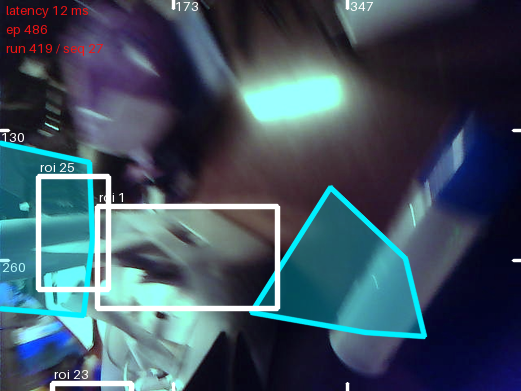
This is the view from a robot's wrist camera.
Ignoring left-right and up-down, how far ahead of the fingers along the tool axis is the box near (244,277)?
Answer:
13.4 centimetres.
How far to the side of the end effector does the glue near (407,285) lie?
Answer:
7.8 centimetres to the right.
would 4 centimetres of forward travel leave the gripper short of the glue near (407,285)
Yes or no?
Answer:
Yes.
